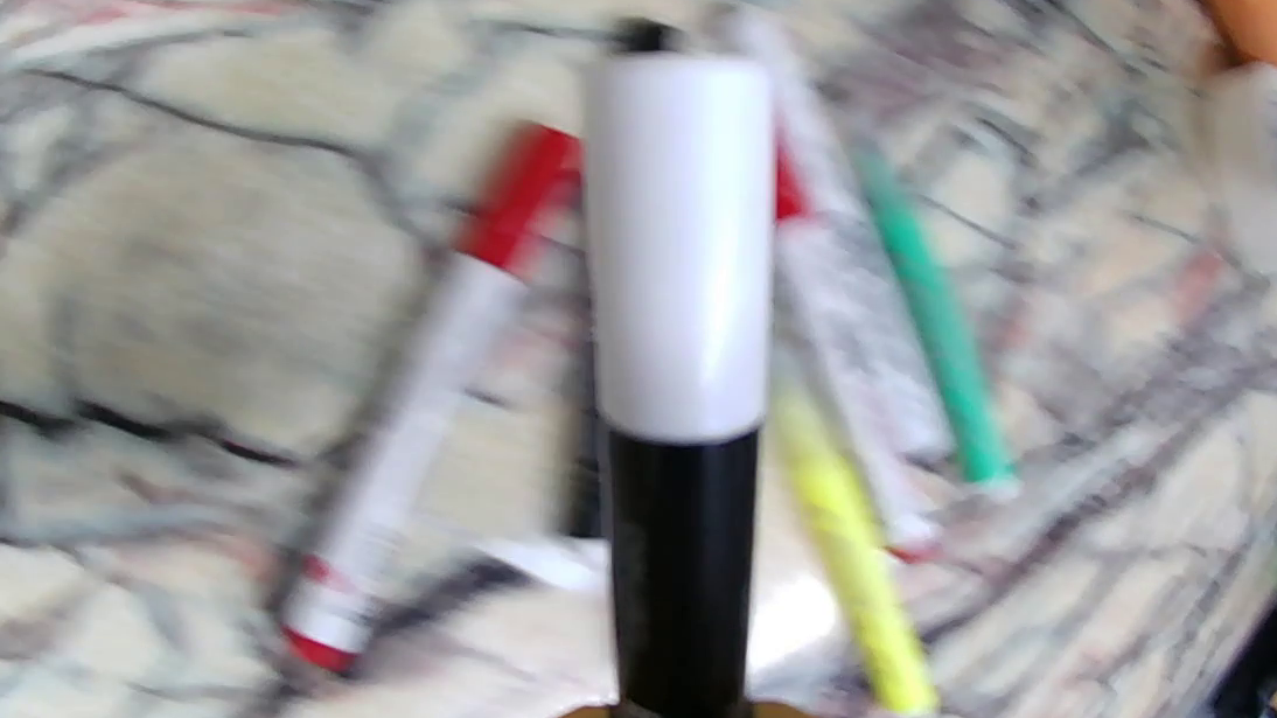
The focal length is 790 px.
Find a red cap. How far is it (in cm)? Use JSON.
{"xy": [542, 162], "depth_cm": 18.5}
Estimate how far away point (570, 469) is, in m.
0.199
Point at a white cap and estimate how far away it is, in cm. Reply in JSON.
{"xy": [677, 130], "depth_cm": 5.7}
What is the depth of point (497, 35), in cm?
19.5
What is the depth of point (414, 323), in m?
0.186
